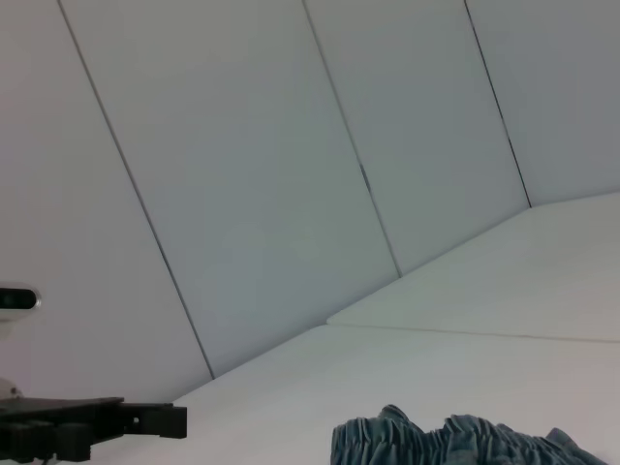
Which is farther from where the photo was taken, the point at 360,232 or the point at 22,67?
the point at 360,232

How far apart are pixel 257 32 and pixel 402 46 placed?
0.28 metres

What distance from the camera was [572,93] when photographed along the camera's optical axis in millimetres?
1042

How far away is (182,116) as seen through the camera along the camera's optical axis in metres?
0.88

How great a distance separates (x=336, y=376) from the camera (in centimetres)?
71.1

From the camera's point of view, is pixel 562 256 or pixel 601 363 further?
pixel 562 256

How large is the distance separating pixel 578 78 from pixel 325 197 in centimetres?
48.3

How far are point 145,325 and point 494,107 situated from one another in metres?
0.77

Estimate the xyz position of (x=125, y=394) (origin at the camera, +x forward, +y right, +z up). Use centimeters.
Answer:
(83.3, -26.9, -22.7)

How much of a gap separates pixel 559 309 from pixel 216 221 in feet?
1.64

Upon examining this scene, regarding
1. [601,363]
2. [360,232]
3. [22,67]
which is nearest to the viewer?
[601,363]

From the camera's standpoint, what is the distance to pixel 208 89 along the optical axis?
0.89m

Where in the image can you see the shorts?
(454, 442)

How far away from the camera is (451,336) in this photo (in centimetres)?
70.0

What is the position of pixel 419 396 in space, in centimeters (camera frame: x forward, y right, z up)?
(57.0, 10.0, -15.7)

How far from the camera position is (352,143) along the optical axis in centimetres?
101.2

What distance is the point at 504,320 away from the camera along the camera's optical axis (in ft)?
2.25

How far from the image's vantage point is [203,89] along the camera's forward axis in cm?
89.1
